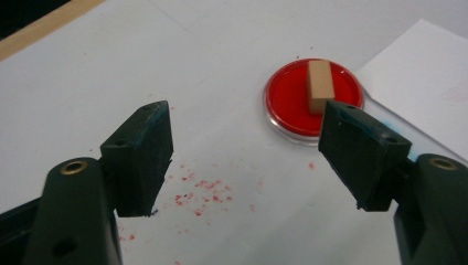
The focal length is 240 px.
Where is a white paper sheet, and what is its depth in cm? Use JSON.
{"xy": [413, 78], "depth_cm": 20.1}
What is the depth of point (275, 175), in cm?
18.3
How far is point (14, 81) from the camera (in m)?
0.288
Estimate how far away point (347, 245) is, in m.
0.153
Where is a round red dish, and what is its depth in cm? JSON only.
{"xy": [286, 103], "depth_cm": 19.6}
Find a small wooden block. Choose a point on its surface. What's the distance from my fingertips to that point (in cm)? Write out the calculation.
Where the fingertips would meet: pixel (244, 122), depth ≈ 10.8 cm
Small wooden block: pixel (320, 91), depth ≈ 16.8 cm
Ahead = object depth - fingertip depth = 16.8 - 10.8 = 6.0 cm
Right of the fingertips ≈ 5.6 cm
Down from the fingertips ≈ -2.5 cm
Distance = √(ahead² + right² + down²) = √(6.0² + 5.6² + (-2.5)²) = 8.6 cm
